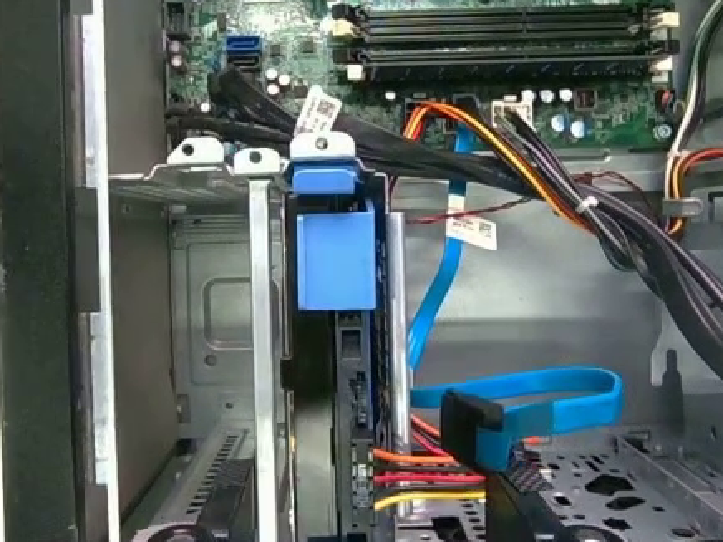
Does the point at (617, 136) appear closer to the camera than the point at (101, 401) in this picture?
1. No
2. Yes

1

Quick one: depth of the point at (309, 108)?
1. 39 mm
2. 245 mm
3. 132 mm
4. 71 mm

2

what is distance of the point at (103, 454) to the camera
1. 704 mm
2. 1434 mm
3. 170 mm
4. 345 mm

3

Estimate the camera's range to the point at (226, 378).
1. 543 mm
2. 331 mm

2

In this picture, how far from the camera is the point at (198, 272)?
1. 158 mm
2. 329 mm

2

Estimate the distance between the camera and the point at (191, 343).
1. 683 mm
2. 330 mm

2

